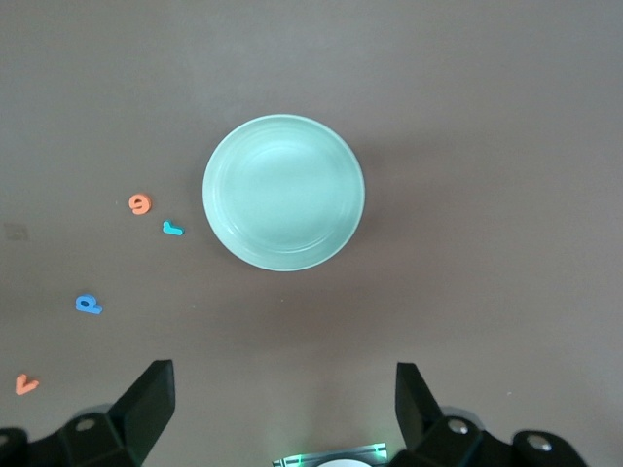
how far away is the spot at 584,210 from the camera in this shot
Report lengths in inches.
~20.0 inches
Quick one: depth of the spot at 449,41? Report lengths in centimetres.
~43.5 centimetres
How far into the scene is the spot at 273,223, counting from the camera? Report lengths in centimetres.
~50.1 centimetres
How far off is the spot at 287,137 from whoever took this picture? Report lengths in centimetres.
~46.2 centimetres
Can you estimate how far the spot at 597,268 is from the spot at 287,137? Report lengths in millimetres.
~476 millimetres
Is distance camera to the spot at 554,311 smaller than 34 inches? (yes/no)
yes
